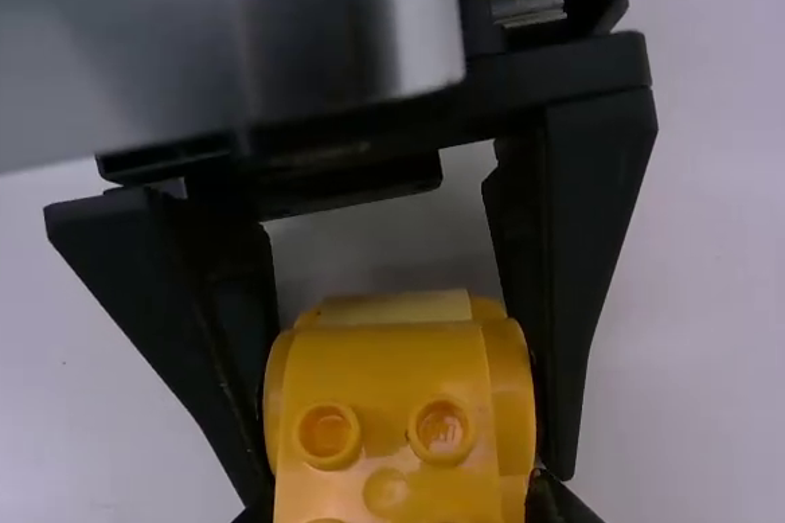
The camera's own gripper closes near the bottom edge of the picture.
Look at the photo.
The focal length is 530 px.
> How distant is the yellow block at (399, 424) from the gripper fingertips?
It's 1.0 in.
